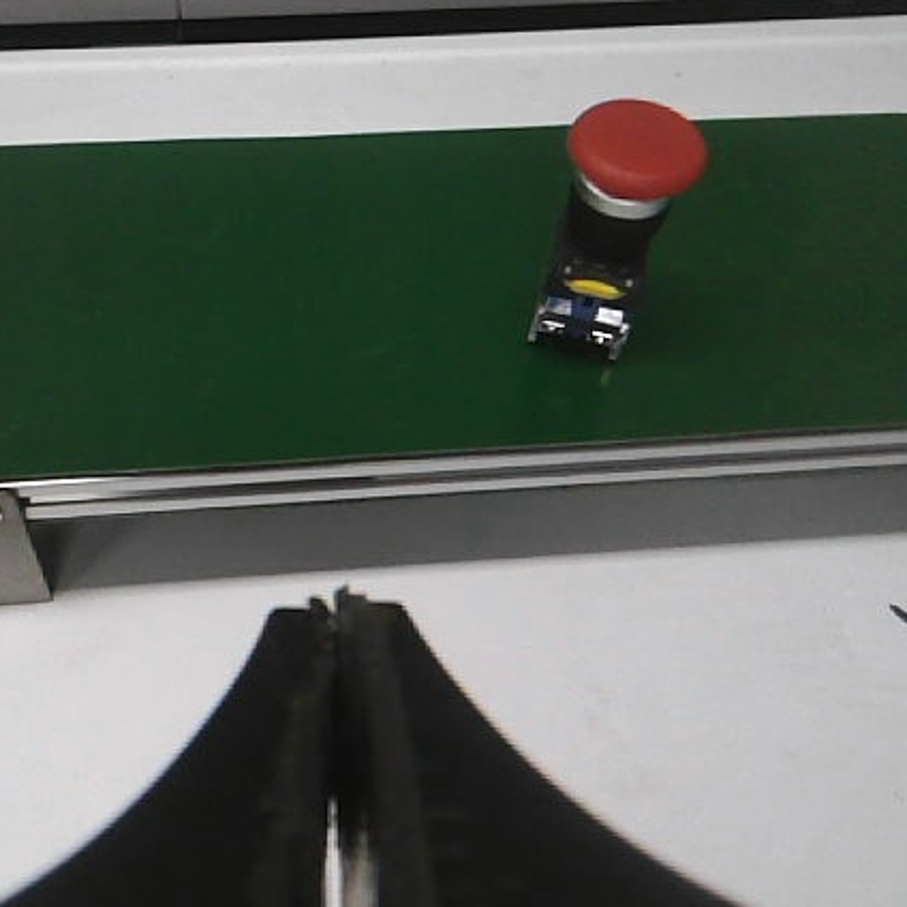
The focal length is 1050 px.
In image coordinates where y increases downward, which object has the smaller y value: the green conveyor belt at (16, 311) or the red button at (634, 148)?
The red button
To move the view from the green conveyor belt at (16, 311) over to the red button at (634, 148), should the frame pan left or right?
Right
Suppose a robot labels objects in order along a horizontal pass, and the green conveyor belt at (16, 311) gets an earlier label than the red button at (634, 148). Did it start at the right or left?
Left
